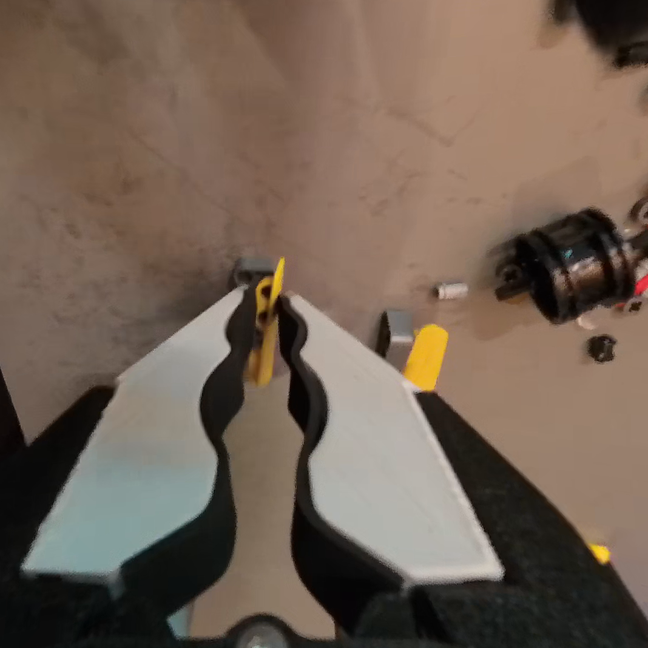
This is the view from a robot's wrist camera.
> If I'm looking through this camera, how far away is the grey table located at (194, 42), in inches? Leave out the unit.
5.2
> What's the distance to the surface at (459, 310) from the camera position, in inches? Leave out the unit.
7.1
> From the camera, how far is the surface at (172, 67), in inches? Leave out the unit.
5.2
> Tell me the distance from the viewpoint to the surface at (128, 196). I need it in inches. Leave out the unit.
5.9
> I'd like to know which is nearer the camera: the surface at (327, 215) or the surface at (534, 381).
surface at (327, 215)
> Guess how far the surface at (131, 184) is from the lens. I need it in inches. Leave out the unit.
5.8
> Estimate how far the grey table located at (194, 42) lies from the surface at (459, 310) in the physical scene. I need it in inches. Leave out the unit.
4.7
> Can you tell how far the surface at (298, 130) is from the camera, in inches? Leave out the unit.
5.7
